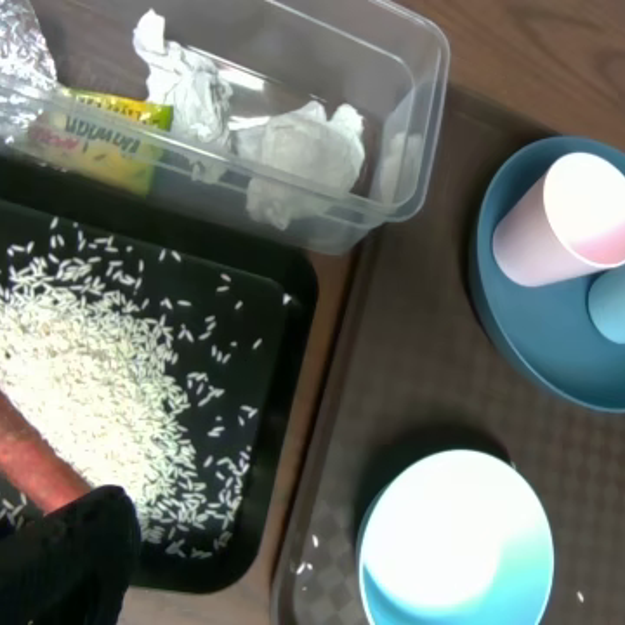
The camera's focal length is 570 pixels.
To group a napkin with the pink cup, which side of the photo, right or left, should it be placed on? right
To separate the pink cup from the gripper, is it good advice to move the pink cup toward the camera image's right? yes
